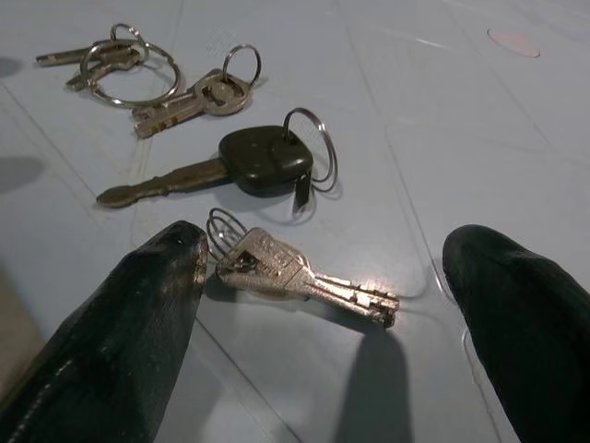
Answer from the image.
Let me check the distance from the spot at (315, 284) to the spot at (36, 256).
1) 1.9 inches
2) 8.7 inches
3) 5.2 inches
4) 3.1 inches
4
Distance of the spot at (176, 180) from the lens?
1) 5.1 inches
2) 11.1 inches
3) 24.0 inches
1
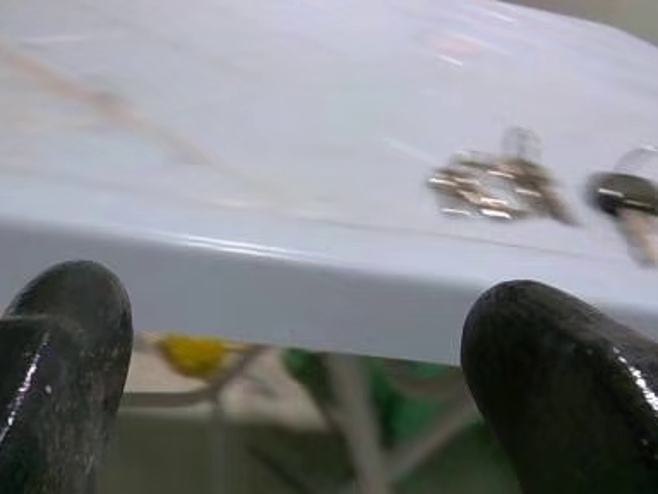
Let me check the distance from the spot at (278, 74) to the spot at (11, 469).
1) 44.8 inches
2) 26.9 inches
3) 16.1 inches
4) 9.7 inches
3
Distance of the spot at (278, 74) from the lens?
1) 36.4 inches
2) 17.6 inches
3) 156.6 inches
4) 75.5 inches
2
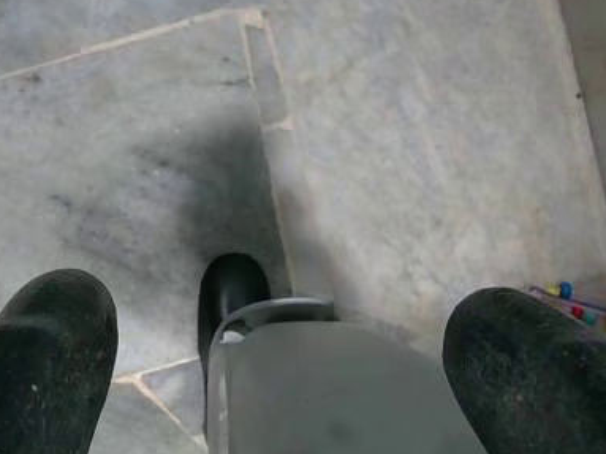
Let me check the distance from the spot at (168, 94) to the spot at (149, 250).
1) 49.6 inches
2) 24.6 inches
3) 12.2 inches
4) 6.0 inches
4
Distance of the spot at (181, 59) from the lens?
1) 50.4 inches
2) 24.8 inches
2
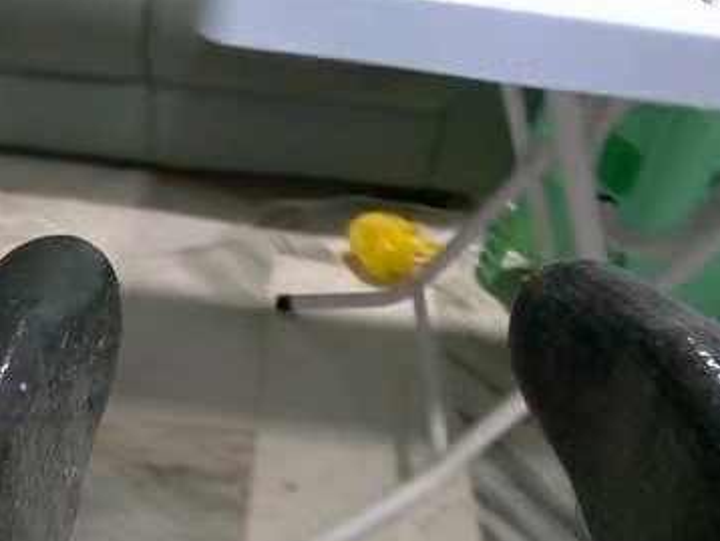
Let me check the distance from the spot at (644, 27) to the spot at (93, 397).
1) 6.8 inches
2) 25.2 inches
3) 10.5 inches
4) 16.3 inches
4
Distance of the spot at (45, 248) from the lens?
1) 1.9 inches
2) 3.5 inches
2
